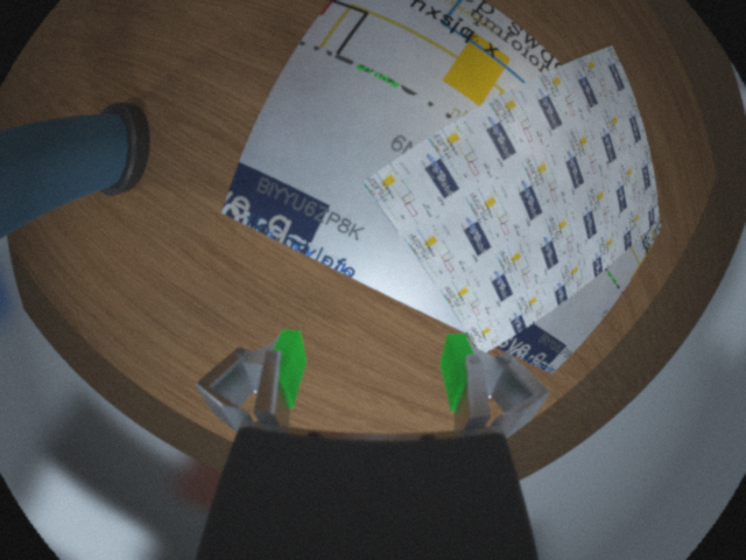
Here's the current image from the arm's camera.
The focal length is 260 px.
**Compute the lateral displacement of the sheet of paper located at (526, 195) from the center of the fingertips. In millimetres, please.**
121 millimetres to the right

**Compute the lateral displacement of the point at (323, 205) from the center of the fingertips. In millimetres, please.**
38 millimetres to the left

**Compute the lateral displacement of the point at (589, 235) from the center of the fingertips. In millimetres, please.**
209 millimetres to the right

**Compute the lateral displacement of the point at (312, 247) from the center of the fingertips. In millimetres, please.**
49 millimetres to the left

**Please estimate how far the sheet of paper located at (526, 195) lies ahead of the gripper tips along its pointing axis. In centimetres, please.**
around 10.2 centimetres

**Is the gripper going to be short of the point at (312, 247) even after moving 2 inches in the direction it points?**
yes

